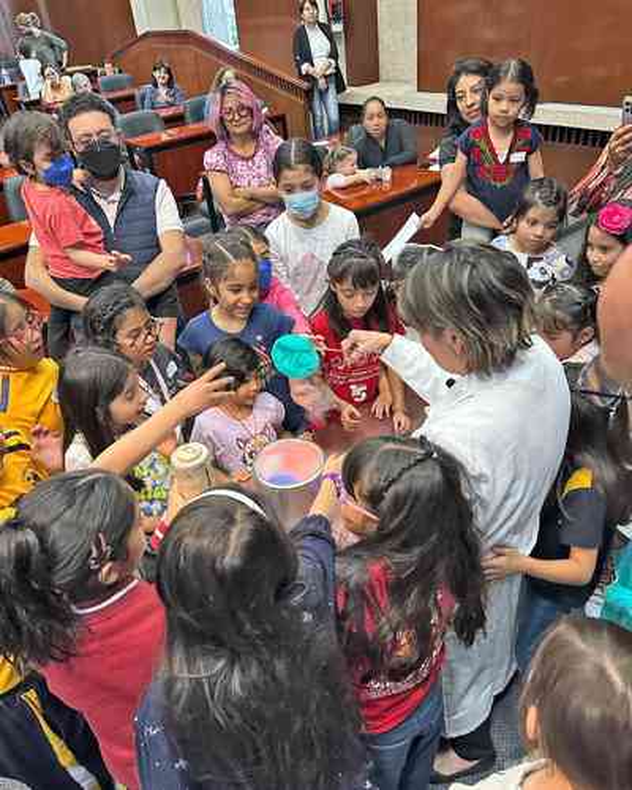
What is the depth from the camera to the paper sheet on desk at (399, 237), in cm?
224.0
